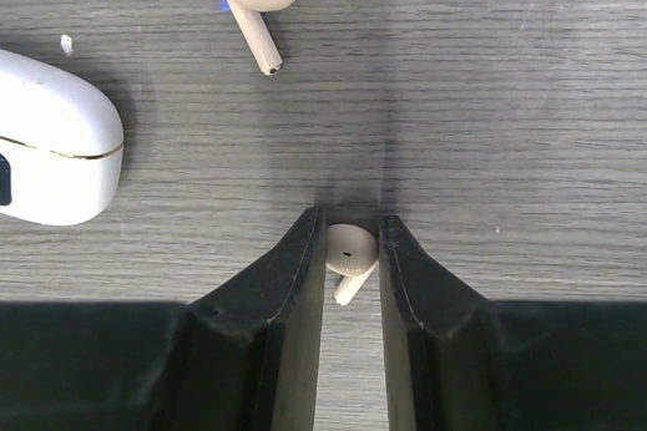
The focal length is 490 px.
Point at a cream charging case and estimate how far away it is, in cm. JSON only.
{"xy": [41, 133], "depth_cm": 12.0}
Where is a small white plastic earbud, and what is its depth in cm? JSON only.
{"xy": [352, 248], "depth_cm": 14.9}
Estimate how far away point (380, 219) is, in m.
0.150
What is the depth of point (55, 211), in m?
0.132
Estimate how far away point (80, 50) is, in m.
0.132
